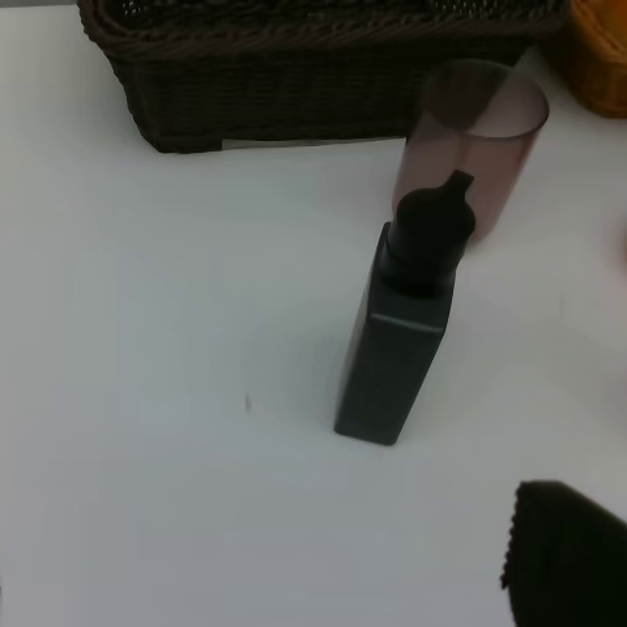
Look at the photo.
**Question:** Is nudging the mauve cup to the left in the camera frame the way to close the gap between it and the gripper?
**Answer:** yes

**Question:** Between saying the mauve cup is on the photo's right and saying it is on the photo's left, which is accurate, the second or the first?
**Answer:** the first

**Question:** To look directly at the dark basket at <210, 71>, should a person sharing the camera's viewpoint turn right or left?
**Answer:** left

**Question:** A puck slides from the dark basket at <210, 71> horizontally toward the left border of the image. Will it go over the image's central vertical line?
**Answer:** no

